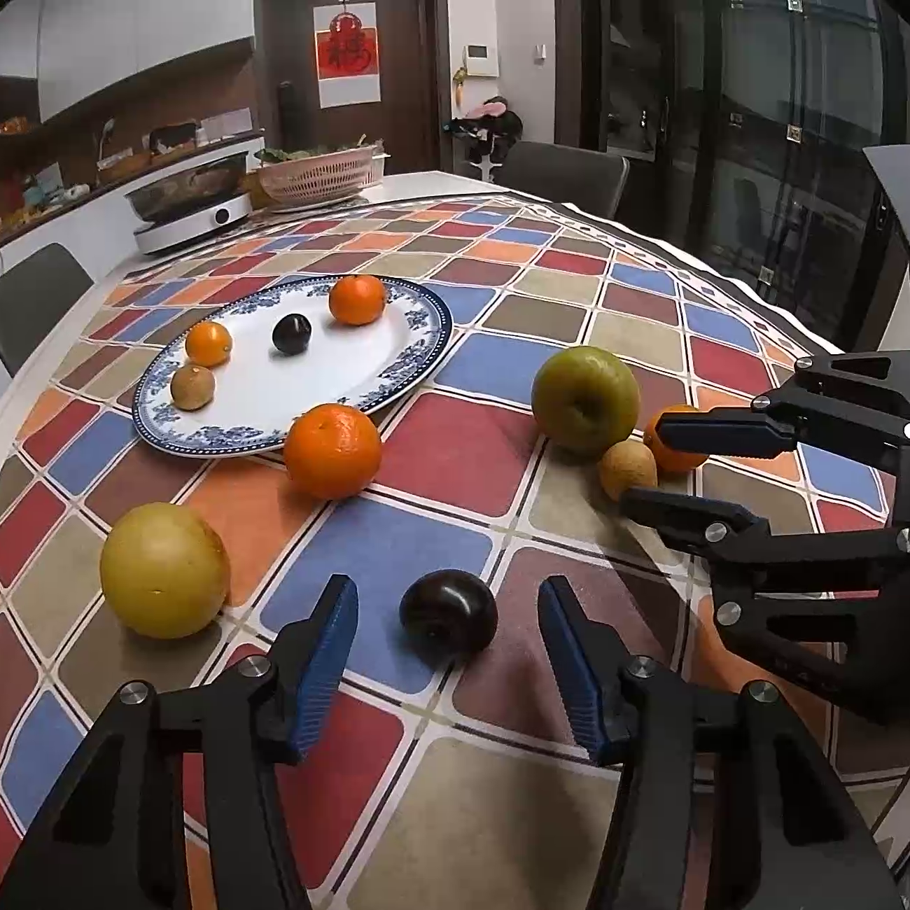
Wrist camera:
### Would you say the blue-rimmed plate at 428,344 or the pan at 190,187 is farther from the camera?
The pan

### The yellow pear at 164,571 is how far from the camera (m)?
About 0.112 metres

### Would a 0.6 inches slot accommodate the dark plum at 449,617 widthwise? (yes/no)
No

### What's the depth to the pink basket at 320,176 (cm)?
About 59.5 centimetres

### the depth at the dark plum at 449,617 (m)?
About 0.119 metres

